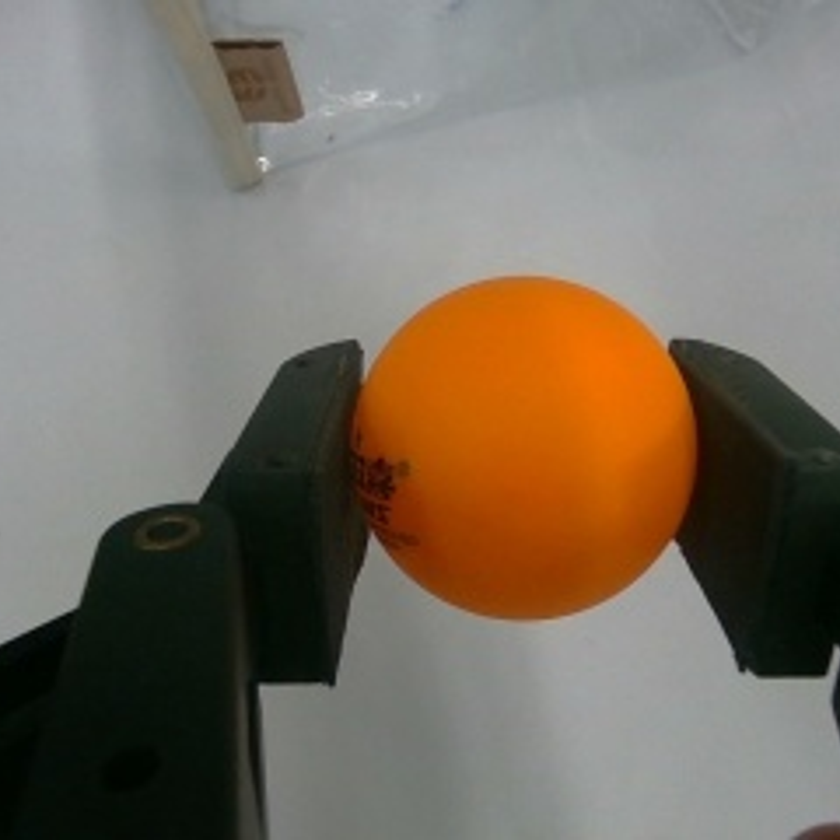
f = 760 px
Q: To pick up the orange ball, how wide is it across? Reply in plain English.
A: 4 cm wide.
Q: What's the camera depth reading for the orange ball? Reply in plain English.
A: Looks like 8 cm.
